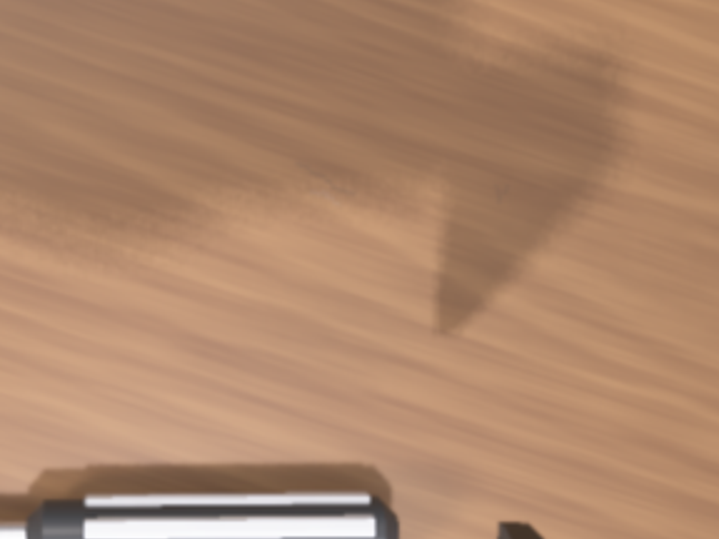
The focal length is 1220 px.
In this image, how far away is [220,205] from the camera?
21.4cm

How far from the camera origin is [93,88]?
0.209m

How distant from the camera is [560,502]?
0.226 metres

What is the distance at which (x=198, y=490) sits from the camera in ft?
0.703

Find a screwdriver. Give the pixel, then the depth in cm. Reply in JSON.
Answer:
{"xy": [71, 535], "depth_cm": 19.8}

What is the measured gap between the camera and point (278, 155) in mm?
216

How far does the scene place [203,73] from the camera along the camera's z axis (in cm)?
21.3

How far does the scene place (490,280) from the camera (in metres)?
0.223
